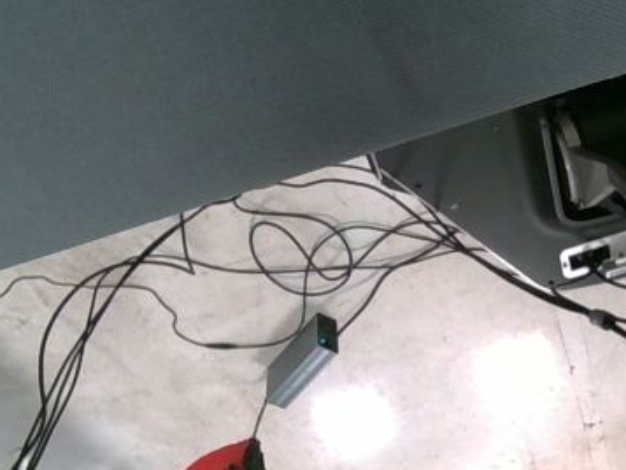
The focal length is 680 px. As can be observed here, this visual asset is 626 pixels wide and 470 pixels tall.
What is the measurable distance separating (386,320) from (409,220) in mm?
255

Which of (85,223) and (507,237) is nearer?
(85,223)

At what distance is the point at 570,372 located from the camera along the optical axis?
1.549 m

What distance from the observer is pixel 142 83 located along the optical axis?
0.194 m

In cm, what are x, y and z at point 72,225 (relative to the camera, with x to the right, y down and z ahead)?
(-7.1, -0.2, 21.9)

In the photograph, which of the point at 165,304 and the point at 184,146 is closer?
the point at 184,146

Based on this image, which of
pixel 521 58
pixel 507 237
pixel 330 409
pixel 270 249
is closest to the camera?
pixel 521 58

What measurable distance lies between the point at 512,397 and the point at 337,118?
1.542 meters

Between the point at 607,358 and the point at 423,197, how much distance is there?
893mm

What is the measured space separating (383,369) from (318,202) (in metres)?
0.467

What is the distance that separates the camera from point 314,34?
0.185 m

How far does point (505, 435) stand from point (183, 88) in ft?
5.522

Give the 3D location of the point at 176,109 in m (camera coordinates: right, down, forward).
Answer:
(-0.036, -0.033, 0.198)

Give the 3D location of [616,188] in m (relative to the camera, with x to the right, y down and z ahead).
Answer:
(0.325, -0.052, 0.703)

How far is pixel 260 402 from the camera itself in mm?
1608

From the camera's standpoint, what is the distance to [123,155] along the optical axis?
20.6cm

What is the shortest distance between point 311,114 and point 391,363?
1.376m

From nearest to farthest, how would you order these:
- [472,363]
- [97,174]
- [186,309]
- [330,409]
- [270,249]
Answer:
1. [97,174]
2. [270,249]
3. [186,309]
4. [472,363]
5. [330,409]

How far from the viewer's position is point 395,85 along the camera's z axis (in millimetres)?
193

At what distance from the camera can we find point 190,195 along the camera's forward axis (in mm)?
213

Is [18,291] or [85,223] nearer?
[85,223]

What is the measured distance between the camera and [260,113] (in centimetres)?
19.8

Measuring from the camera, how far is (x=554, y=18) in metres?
0.182
